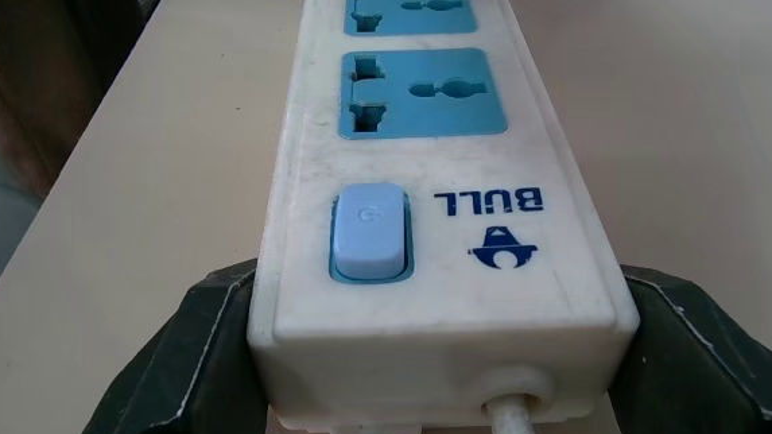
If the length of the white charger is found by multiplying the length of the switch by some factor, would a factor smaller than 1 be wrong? yes
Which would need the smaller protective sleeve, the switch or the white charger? the switch
